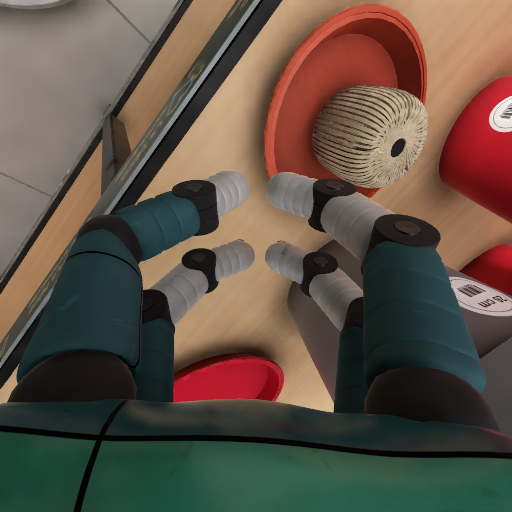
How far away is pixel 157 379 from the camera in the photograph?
0.082 m

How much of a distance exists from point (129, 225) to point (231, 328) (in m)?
0.314

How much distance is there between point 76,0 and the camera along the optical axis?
0.541 metres

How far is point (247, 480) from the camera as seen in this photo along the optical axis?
1.05 inches

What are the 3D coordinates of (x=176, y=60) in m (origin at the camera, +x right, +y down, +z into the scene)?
(-0.157, -0.386, 0.538)

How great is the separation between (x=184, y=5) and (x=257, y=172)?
46.7 cm

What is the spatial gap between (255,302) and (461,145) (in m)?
0.315

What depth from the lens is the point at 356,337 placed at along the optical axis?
3.67 inches

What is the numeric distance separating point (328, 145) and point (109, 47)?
64.6 centimetres

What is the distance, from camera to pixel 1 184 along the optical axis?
25.69 inches

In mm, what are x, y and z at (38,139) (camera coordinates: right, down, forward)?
(-507, -272, 635)

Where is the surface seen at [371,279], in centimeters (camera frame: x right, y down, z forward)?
(2.9, 0.6, 6.9)

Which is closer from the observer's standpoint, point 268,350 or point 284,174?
point 284,174

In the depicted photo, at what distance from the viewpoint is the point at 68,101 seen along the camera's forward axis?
0.619 meters

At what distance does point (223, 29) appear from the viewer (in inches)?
8.19

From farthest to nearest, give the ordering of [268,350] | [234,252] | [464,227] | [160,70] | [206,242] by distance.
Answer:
1. [160,70]
2. [464,227]
3. [268,350]
4. [206,242]
5. [234,252]

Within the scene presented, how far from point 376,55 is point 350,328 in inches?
10.07

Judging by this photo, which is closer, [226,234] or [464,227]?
[226,234]

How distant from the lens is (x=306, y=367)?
0.542m

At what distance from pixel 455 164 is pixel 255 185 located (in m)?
0.261

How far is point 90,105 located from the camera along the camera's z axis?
0.639m

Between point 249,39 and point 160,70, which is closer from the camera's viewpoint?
point 249,39

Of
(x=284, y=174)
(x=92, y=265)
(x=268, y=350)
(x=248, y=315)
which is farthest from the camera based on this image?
(x=268, y=350)
